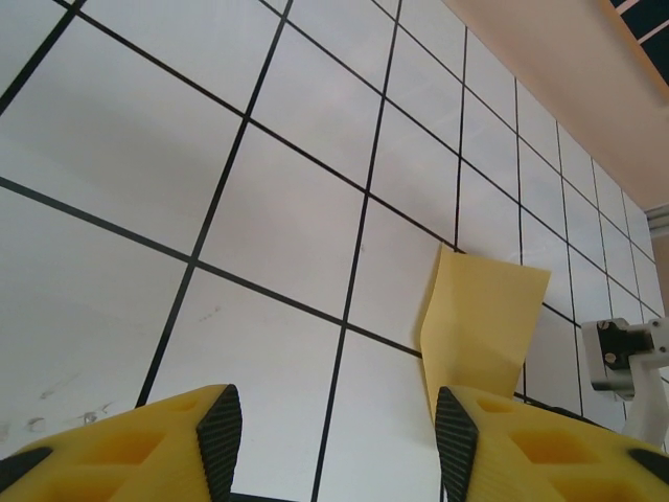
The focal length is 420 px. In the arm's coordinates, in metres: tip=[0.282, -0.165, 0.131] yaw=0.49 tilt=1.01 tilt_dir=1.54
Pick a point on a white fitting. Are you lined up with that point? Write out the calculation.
White fitting: at (622, 356)
Going straight down, the gripper lands at: (167, 406)
Error right in the picture ~ 0.210 m
Error up in the picture ~ 0.028 m
Picture right, in the arm's axes = (cos(yaw), sin(yaw)) = (cos(0.49), sin(0.49)) = (0.882, 0.471)
Picture up, in the arm's axes = (-sin(yaw), cos(yaw)) = (-0.471, 0.882)
Move = error right * picture right + error up * picture up = 0.210 * (0.882, 0.471) + 0.028 * (-0.471, 0.882) = (0.172, 0.124) m
New position = tip + move = (0.282, -0.165) + (0.172, 0.124) = (0.454, -0.041) m
Distance to move = sqrt(0.172**2 + 0.124**2) = 0.212 m
Lined up (within 0.02 m)? 0.212 >= 0.02, so no
